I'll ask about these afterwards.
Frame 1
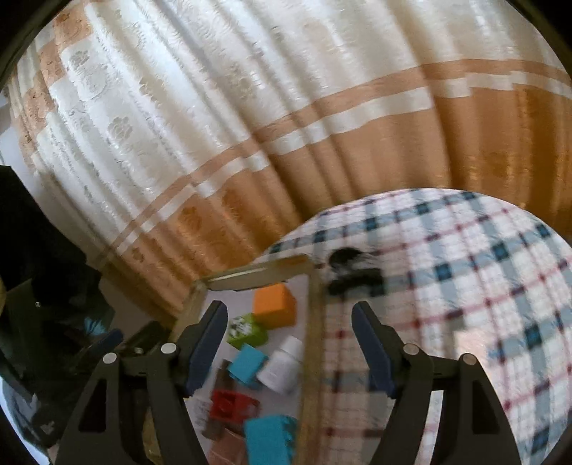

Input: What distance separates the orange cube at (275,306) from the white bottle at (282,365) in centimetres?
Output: 6.9 cm
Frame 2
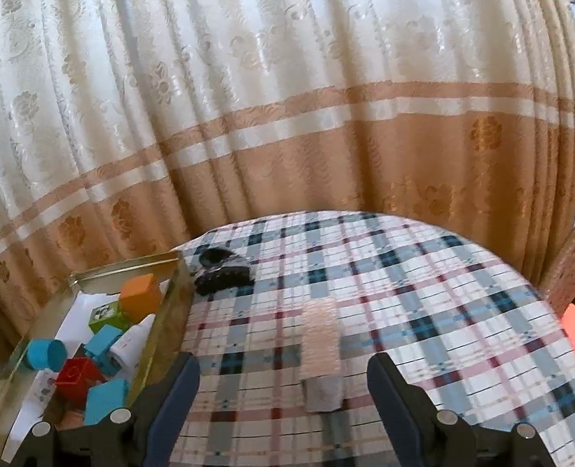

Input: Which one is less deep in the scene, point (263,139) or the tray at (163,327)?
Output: the tray at (163,327)
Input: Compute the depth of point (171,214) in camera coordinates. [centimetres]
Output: 53.3 cm
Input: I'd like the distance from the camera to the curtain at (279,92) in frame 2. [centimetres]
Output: 44.0 cm
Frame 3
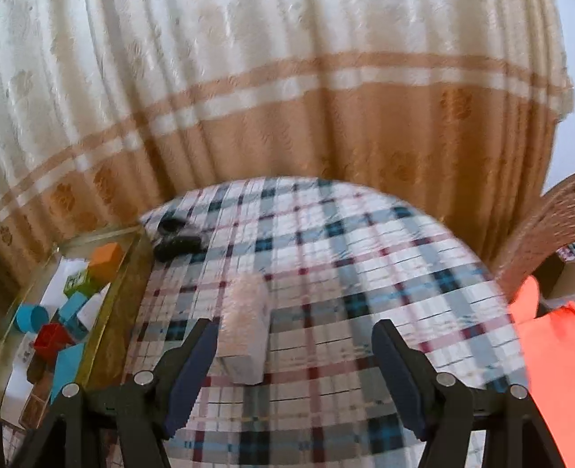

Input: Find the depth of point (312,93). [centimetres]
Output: 44.5 cm
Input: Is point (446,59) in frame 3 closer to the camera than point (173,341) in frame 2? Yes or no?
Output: no
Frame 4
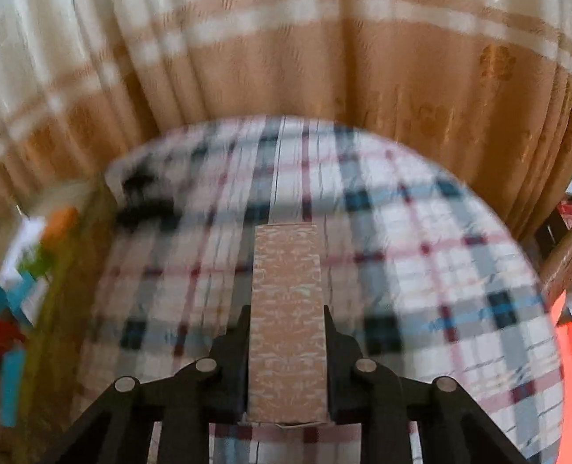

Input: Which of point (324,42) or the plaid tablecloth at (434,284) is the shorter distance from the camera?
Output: the plaid tablecloth at (434,284)
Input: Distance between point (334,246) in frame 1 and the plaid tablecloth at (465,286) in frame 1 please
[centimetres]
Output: 19.1 cm
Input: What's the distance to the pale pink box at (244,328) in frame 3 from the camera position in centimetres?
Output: 17.2 cm
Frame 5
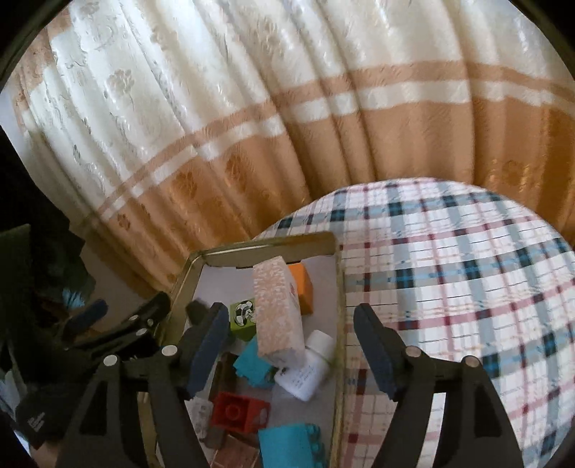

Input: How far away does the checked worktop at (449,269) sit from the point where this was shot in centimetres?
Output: 19.2 cm
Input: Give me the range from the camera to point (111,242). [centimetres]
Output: 74.1 cm
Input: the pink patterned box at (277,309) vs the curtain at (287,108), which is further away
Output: the curtain
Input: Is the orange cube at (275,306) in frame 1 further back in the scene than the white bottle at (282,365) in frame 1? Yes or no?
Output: yes
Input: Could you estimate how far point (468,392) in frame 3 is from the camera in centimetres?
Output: 5.7 cm
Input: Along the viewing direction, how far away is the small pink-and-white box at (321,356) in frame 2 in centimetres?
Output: 17.2 cm
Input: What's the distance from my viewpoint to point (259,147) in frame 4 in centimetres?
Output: 27.8 cm
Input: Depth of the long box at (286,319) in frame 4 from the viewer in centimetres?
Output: 8.7 cm
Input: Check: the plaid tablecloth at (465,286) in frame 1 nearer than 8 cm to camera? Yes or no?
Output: no
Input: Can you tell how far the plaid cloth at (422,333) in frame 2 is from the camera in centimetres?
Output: 21.2 cm
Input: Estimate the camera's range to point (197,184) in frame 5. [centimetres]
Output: 52.6 cm
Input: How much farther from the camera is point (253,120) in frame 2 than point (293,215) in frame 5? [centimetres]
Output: 10.4 cm
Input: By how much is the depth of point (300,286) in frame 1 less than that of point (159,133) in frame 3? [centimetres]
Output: 17.0 cm
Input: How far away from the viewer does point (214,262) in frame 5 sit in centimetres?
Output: 29.4 cm
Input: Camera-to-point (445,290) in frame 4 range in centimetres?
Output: 14.4 cm
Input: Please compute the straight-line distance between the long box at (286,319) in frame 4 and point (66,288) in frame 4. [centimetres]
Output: 18.2 cm
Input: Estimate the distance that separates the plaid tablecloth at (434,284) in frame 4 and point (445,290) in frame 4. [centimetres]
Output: 0.9 cm
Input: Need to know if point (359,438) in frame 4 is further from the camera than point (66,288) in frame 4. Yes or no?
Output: no
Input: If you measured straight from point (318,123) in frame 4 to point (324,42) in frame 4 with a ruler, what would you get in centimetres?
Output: 10.7 cm
